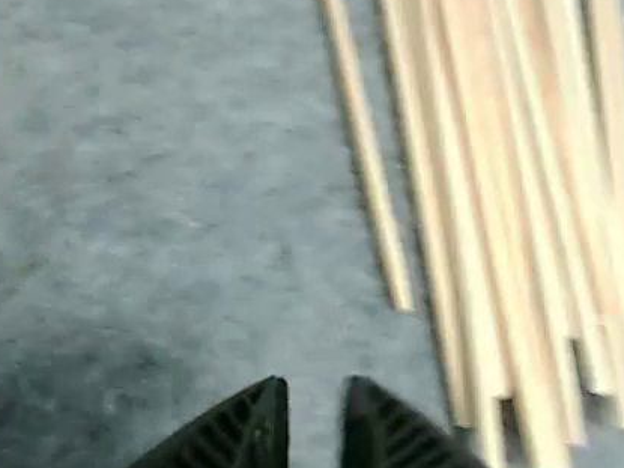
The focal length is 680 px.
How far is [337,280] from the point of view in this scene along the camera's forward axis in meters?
0.198

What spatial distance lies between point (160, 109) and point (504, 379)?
0.131 meters

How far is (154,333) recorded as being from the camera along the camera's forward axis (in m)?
0.184

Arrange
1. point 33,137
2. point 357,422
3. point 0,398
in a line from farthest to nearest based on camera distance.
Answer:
point 33,137
point 0,398
point 357,422

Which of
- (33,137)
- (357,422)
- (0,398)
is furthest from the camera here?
(33,137)

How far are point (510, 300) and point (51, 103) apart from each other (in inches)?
5.83

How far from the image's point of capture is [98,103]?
211 millimetres

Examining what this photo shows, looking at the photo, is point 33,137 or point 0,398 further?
point 33,137

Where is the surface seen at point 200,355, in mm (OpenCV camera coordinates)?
(-30, 33, 183)

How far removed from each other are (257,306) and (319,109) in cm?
7.0

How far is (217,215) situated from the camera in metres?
0.201

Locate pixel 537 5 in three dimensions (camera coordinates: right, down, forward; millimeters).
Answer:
(81, -82, 246)

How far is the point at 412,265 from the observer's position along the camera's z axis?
0.203m

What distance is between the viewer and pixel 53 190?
0.647 feet

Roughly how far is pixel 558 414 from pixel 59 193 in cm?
15.3

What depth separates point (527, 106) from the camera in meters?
0.223

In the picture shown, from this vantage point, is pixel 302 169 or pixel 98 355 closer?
pixel 98 355

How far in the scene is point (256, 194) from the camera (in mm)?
206

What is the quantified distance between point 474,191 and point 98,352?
0.120m

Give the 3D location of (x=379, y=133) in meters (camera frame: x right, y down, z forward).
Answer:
(0.022, -0.033, 0.221)

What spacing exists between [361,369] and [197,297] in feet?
0.165

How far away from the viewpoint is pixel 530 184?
211mm

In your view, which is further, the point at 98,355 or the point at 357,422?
the point at 98,355
